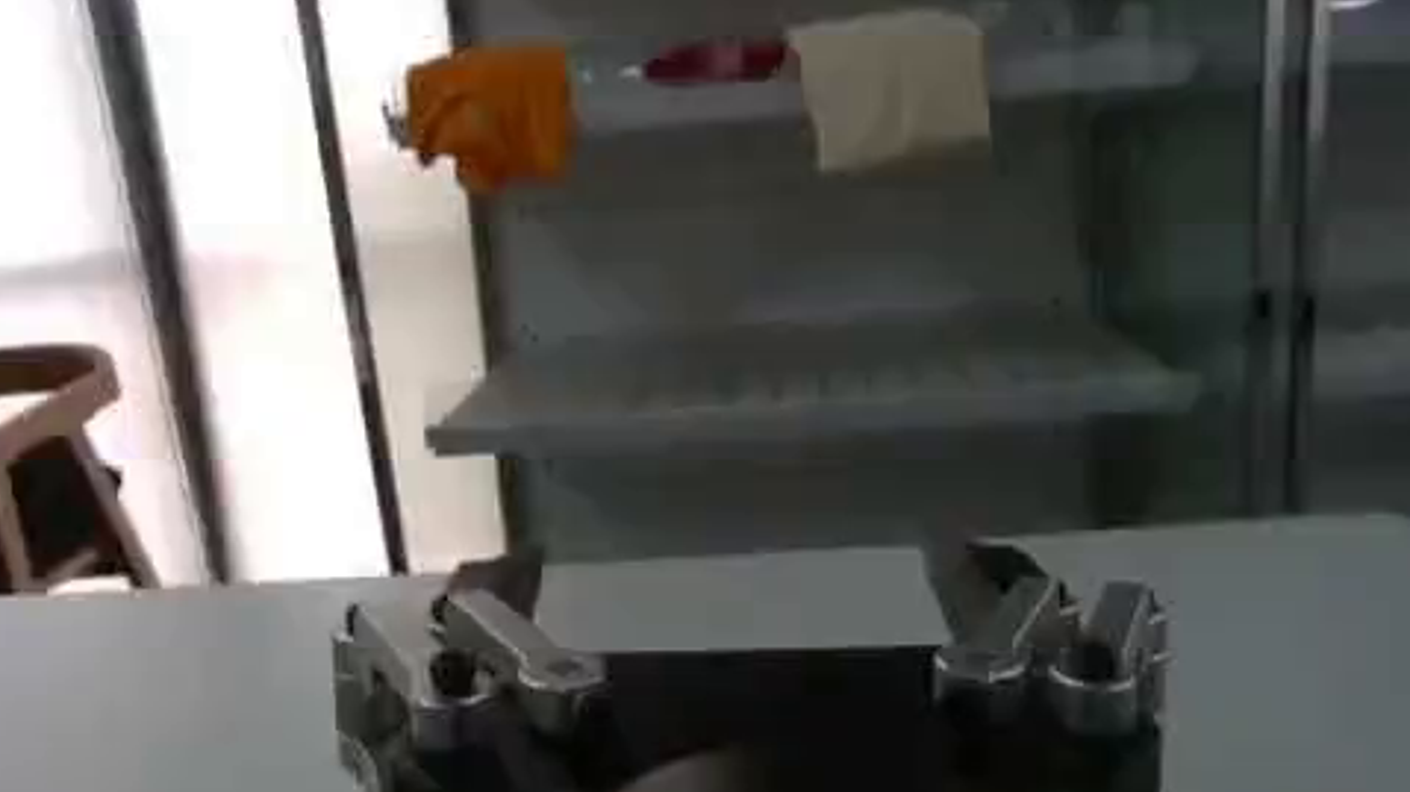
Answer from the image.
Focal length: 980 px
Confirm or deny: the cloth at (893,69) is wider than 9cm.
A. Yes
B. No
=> A. Yes
